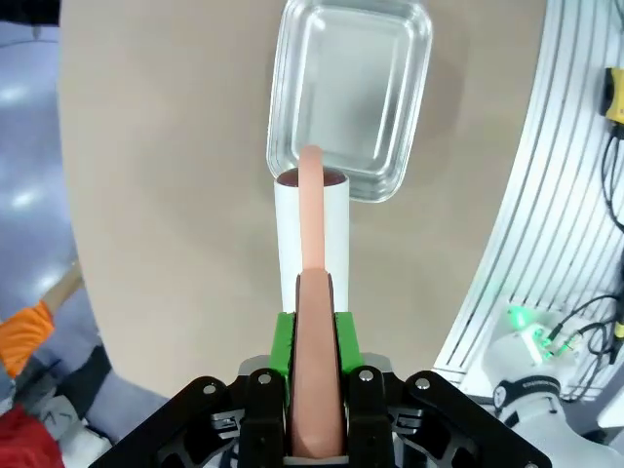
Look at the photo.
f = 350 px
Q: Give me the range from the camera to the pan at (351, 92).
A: 33 centimetres.
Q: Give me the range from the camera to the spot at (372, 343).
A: 47 centimetres.
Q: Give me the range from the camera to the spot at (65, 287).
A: 158 centimetres.
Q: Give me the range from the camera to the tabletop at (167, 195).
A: 43 centimetres.
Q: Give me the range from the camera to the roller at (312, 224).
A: 16 centimetres.
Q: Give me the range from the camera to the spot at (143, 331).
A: 56 centimetres.
